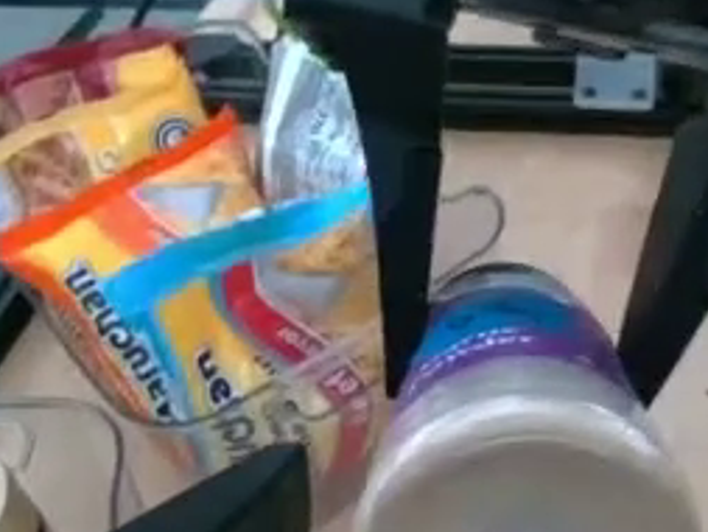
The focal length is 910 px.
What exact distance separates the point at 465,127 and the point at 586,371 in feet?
1.542

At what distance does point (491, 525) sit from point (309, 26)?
0.312ft

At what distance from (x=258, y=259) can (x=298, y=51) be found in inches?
4.61

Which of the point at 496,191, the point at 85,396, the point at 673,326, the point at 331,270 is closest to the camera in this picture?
the point at 673,326

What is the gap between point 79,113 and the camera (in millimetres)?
436

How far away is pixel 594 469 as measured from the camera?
0.357 ft

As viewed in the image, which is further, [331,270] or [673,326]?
[331,270]

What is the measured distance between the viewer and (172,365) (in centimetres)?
31.0

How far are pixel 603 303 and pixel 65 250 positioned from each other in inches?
10.02

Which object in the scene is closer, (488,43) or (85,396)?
(85,396)

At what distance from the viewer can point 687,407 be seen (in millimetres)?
399

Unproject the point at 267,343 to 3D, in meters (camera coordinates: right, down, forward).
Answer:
(-0.030, 0.029, 0.340)

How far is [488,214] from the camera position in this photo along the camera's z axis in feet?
1.715

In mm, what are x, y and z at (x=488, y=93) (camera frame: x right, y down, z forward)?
(88, -111, 588)

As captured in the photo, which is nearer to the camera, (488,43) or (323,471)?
(323,471)

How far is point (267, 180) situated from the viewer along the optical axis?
43.0 cm

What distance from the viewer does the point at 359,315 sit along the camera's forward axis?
1.122 ft

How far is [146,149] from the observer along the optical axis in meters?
0.431

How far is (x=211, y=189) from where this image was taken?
16.61 inches

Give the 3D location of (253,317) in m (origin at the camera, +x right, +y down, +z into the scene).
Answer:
(-0.035, 0.019, 0.340)

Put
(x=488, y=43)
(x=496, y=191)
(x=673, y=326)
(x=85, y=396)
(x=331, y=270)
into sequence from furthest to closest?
(x=488, y=43) > (x=496, y=191) > (x=85, y=396) > (x=331, y=270) > (x=673, y=326)

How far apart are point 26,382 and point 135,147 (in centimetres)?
13.8

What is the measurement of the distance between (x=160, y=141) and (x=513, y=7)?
28.2cm
